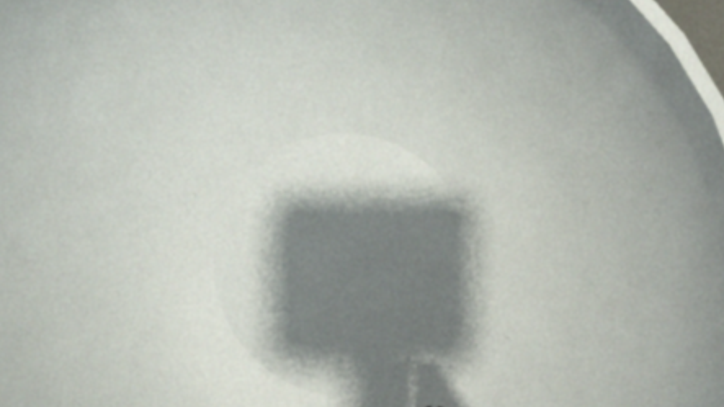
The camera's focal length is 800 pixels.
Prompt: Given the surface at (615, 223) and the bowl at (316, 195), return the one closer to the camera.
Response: It's the surface at (615, 223).

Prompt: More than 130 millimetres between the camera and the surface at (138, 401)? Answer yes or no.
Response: yes

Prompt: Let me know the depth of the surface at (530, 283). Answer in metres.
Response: Around 0.201 metres.

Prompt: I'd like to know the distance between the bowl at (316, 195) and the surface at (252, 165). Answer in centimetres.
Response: Looks like 1.8 centimetres.

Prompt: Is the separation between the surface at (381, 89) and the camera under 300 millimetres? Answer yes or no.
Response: yes

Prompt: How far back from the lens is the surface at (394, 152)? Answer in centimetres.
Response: Roughly 20.6 centimetres from the viewpoint.

